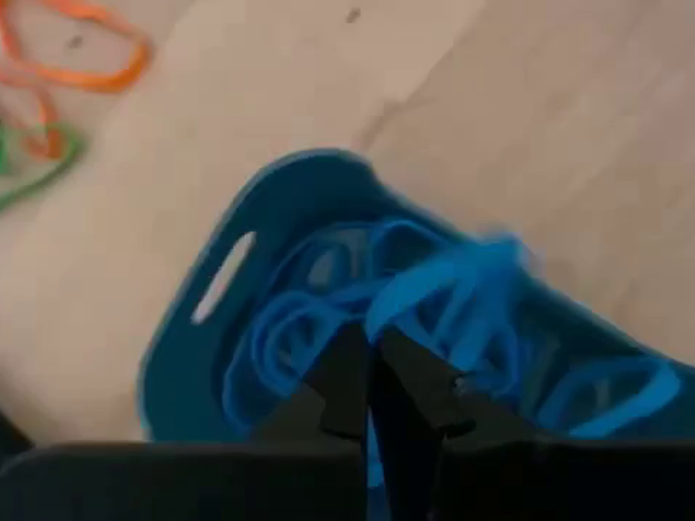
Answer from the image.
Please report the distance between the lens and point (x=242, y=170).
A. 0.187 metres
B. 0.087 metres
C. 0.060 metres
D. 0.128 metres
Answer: A
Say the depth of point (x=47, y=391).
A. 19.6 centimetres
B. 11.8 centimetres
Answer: A
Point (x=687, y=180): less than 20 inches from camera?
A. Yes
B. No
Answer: A
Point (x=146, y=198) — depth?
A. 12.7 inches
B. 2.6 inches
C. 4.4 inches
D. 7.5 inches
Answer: D
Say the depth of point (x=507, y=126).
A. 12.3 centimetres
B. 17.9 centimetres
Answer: B
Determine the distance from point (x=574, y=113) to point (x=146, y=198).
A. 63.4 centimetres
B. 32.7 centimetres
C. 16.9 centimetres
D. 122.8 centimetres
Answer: C
